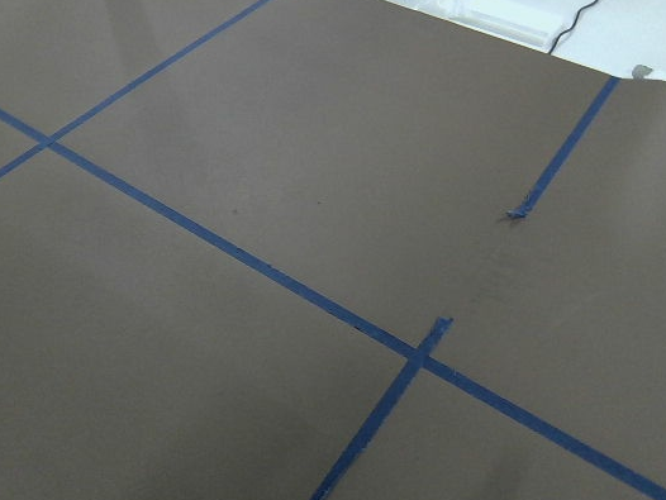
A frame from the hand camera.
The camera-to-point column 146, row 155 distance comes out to 0.532 meters.
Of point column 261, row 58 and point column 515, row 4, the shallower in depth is point column 261, row 58.
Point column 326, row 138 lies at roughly 0.528 meters from the camera.
